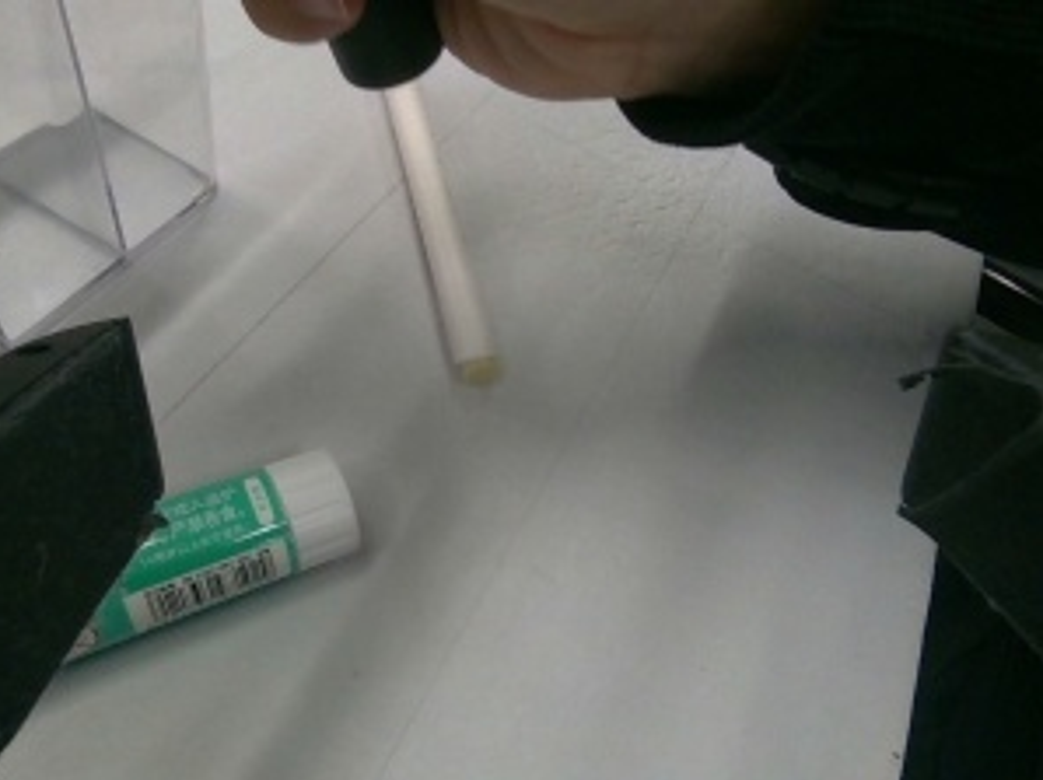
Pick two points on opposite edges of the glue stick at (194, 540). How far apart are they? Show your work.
Actual size ≈ 2.3 cm
Endpoints: (178, 498), (219, 603)
Size in the image = √((219 - 178)² + (603 - 498)²) = 113 px
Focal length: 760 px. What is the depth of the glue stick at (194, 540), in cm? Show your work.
Depth = focal length · actual size / size in the image = 760 · 2.3 / 113 = 15.5 cm
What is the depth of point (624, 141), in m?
0.293
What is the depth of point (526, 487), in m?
0.204
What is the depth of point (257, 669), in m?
0.166
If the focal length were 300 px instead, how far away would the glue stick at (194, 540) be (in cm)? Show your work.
Depth = focal length · actual size / size in the image = 300 · 2.3 / 113 = 6.1 cm
